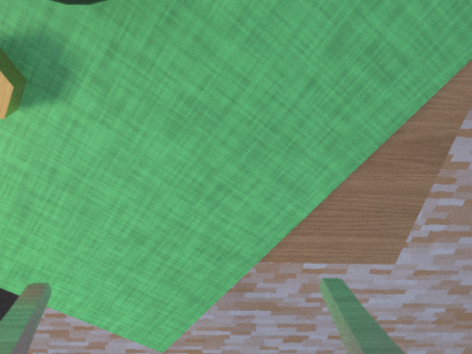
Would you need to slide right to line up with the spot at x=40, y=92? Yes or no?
No
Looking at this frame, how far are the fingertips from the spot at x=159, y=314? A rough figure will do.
17 cm
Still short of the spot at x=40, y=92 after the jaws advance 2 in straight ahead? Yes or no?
Yes
